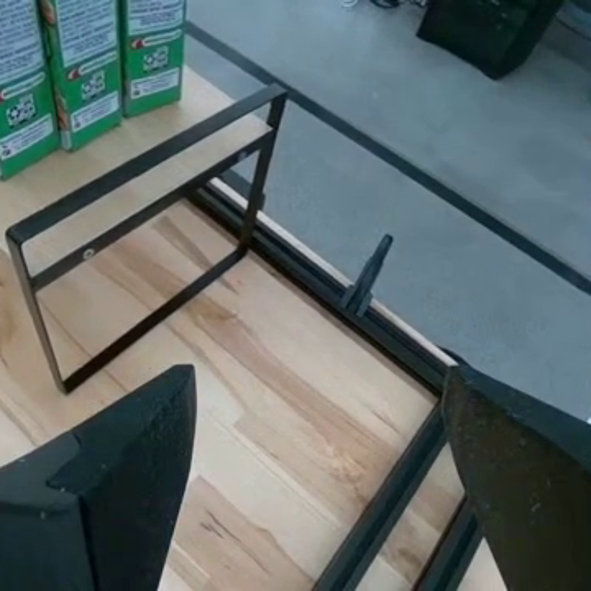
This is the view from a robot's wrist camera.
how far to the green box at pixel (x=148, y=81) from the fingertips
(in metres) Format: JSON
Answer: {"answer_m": 0.292}
